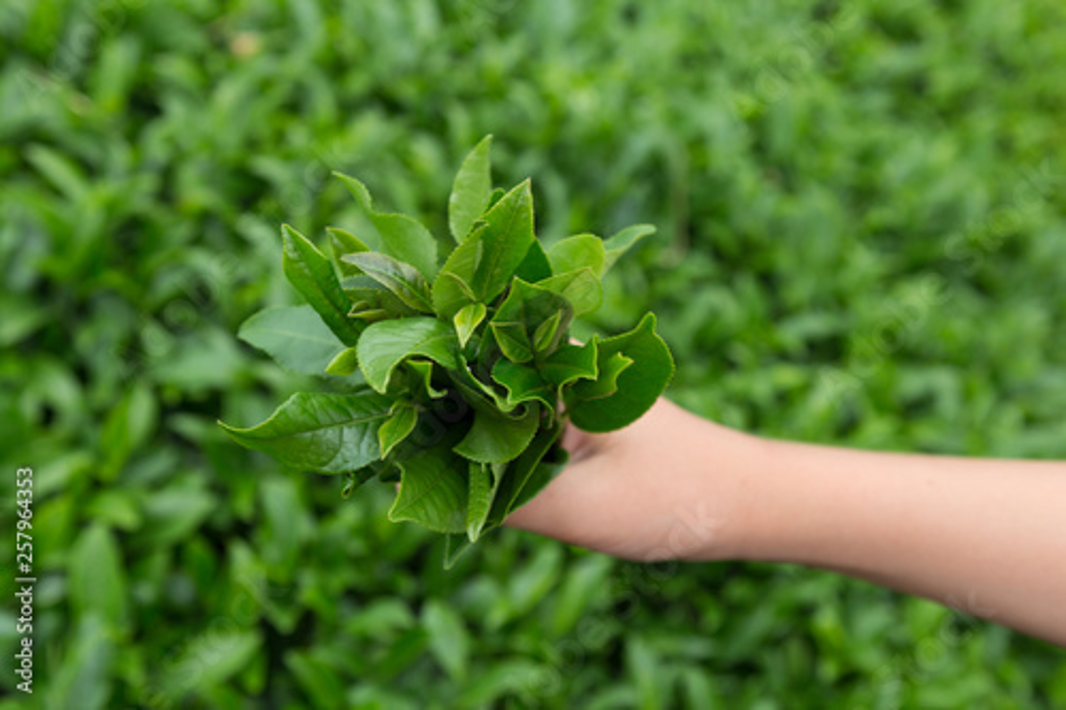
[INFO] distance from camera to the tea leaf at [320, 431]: 47 cm
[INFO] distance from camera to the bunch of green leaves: 47 cm
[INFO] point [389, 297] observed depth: 48 cm
